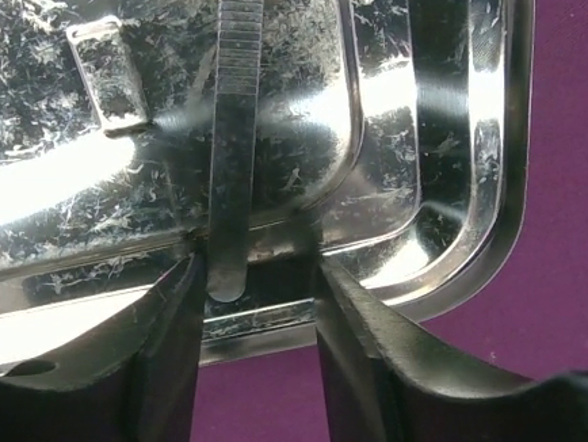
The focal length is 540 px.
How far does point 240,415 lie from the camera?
0.179m

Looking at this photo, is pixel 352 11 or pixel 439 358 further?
pixel 352 11

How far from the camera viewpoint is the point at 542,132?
14.1 cm

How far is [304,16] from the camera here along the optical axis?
0.119 meters

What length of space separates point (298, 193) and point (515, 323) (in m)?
0.085

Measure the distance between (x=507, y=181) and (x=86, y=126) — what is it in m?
0.107

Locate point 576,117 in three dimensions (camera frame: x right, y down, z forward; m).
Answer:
(0.073, -0.027, 0.140)

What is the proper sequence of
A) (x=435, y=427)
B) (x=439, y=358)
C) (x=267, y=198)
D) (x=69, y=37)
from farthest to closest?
(x=267, y=198) > (x=69, y=37) > (x=439, y=358) > (x=435, y=427)

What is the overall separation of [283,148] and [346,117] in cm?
1.7

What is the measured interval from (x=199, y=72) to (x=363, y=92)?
0.130 ft

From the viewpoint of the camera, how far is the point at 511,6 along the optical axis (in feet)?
0.400

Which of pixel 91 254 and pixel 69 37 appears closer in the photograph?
pixel 69 37

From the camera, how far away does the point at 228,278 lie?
0.486 ft

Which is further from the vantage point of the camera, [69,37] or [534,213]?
[534,213]

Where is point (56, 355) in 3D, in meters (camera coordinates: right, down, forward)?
(-0.036, 0.020, 0.078)

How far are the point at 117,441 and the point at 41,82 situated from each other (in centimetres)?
8.9

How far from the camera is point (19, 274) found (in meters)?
0.143

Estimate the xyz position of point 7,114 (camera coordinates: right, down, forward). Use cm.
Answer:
(-6.8, -2.5, 12.2)

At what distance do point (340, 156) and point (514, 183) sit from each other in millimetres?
45

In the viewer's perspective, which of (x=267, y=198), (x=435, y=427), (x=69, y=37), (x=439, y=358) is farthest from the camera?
(x=267, y=198)

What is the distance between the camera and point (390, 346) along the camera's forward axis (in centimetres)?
8.5

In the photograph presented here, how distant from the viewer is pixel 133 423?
0.230 ft

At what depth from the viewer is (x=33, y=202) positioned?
0.133 meters
